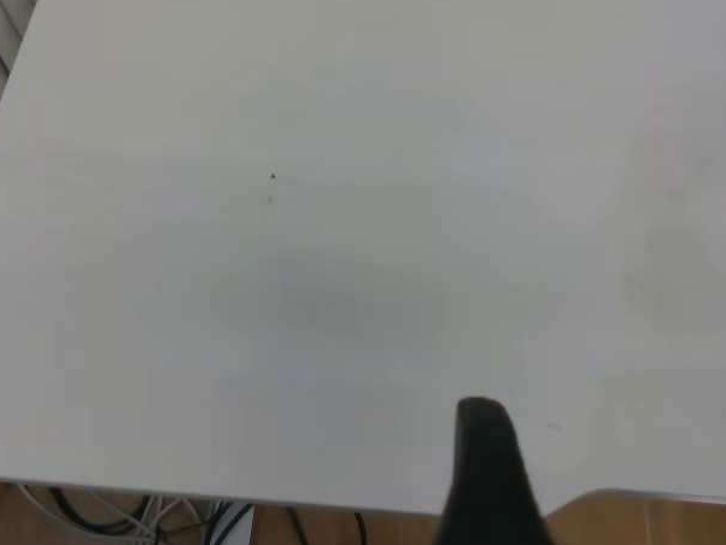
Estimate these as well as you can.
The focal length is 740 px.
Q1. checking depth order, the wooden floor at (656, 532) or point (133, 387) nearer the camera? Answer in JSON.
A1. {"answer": "point (133, 387)"}

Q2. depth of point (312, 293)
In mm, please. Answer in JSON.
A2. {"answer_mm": 526}

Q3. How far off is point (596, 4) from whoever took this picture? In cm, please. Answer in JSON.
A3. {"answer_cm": 65.8}

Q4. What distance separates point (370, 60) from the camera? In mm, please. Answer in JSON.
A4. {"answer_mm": 626}

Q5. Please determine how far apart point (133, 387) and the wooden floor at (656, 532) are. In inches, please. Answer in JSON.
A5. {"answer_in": 54.5}

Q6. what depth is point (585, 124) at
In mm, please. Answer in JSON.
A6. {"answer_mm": 598}

